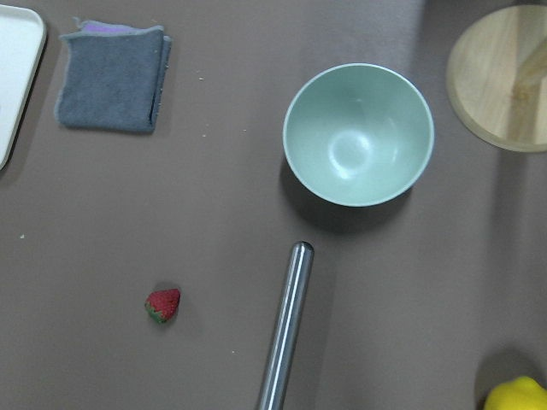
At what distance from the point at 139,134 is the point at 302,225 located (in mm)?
215

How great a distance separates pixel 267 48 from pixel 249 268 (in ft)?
0.80

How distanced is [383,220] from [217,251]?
0.17 metres

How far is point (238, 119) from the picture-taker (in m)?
0.44

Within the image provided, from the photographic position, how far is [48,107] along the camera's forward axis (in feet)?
1.58

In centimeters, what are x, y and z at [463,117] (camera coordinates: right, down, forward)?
(18.8, -8.6, 39.4)

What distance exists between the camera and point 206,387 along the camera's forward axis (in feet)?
1.32

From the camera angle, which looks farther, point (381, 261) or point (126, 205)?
point (126, 205)

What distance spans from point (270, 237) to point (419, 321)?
0.17 metres

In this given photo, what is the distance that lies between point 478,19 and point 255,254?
13.28 inches

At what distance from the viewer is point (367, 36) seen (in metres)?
0.43

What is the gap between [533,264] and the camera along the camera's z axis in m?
0.37

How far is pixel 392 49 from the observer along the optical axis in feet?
1.38

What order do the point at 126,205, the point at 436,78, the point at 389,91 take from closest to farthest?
the point at 389,91
the point at 436,78
the point at 126,205

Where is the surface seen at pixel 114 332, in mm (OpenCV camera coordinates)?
(-173, 139, 426)

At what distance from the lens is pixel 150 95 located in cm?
44.5

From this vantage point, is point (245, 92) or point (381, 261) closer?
point (381, 261)

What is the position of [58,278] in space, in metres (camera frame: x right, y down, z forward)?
(-0.244, 0.085, 0.446)

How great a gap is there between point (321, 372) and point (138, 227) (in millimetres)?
246

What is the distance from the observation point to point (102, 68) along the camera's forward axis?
0.47 meters

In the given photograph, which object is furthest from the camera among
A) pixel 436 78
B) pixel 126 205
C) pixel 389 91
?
pixel 126 205

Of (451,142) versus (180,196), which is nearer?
(451,142)

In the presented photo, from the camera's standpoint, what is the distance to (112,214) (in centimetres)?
44.6
